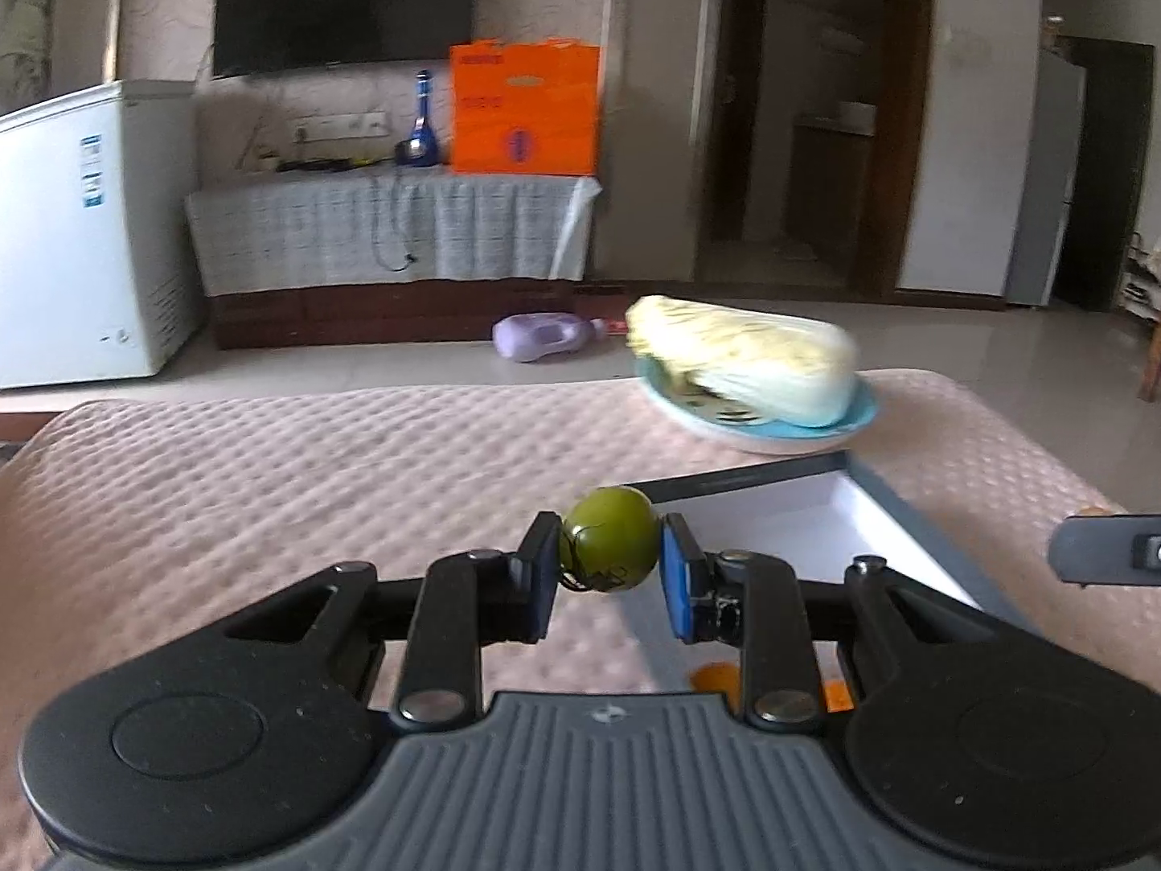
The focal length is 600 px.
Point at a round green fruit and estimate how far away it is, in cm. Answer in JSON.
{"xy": [611, 548], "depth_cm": 14.7}
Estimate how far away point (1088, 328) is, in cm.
275.6
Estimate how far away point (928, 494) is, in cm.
39.9
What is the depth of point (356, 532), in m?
0.328
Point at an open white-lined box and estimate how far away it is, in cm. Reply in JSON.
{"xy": [780, 525], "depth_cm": 35.5}
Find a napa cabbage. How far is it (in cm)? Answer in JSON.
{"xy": [749, 356], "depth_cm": 45.5}
